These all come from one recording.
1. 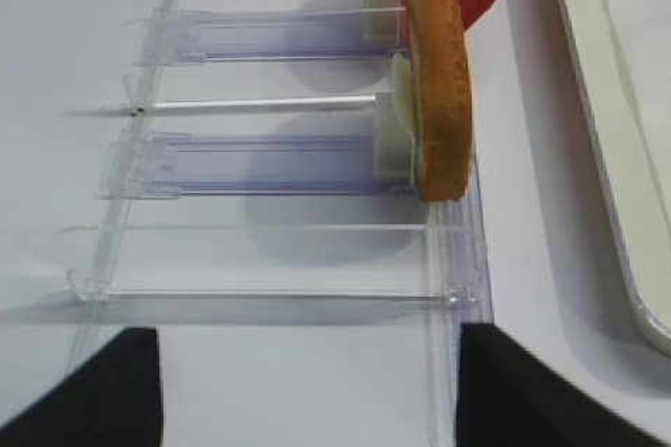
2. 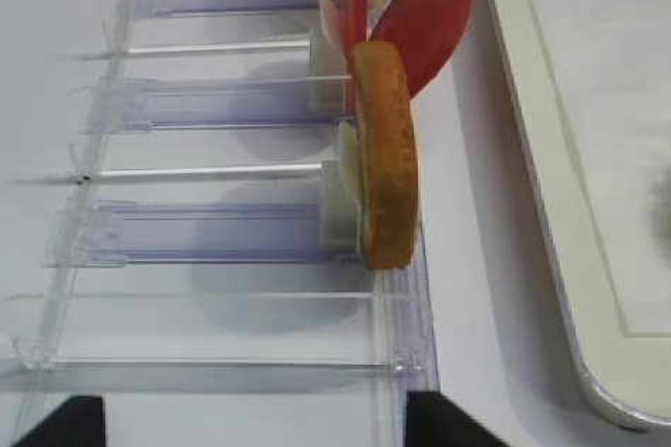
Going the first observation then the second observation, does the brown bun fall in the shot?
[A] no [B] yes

[B] yes

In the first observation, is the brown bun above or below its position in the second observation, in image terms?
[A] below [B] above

[B] above

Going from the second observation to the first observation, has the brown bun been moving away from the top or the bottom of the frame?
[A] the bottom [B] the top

[A] the bottom

